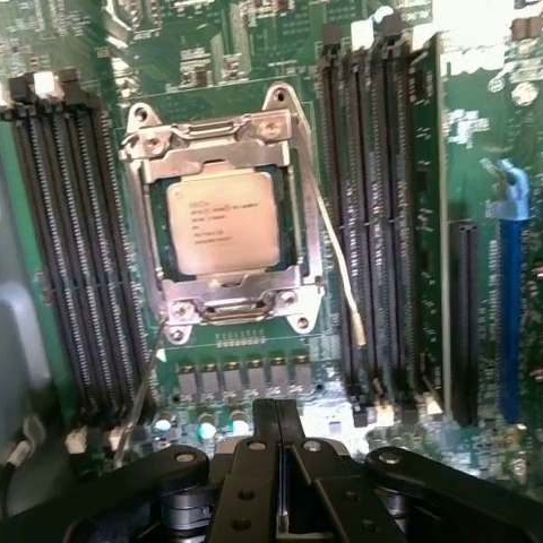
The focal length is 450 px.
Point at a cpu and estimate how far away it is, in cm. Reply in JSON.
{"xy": [221, 218], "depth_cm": 17.9}
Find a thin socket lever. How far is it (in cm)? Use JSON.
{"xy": [339, 261], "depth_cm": 18.7}
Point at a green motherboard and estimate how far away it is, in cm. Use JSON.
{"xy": [218, 44], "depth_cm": 17.1}
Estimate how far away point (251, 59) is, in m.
0.17
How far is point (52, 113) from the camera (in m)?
0.17
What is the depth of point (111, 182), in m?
0.18
